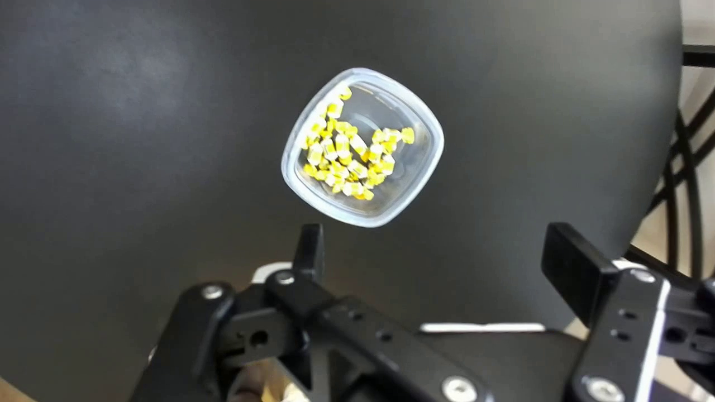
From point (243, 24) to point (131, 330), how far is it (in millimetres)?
439

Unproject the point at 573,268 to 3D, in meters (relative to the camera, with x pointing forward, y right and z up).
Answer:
(0.138, 0.072, -0.022)

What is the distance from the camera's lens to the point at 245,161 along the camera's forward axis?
503 mm

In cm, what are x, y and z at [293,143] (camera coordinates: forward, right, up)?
(45.8, -7.4, 6.6)

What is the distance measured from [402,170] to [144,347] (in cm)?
44.8

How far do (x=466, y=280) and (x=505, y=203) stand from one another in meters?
0.150

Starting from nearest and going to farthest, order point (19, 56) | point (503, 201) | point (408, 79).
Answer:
point (19, 56), point (408, 79), point (503, 201)

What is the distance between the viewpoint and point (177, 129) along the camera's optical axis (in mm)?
465

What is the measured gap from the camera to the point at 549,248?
158mm

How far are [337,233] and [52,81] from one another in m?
0.366

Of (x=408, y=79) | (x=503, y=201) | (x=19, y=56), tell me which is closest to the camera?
(x=19, y=56)

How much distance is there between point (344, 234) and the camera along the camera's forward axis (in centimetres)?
59.0

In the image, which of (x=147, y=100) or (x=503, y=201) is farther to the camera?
(x=503, y=201)

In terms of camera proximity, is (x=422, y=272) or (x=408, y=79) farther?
(x=422, y=272)

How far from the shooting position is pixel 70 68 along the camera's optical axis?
1.352 ft

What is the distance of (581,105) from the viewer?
0.598 metres

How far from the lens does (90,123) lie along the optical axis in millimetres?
439

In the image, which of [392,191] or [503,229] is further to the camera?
[503,229]

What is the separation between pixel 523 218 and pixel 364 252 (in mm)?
269

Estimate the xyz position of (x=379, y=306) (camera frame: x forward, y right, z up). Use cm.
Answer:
(67.3, 3.3, -17.1)

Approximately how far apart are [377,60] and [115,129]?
1.001 ft

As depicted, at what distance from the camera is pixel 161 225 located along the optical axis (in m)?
0.513

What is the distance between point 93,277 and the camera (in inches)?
20.51
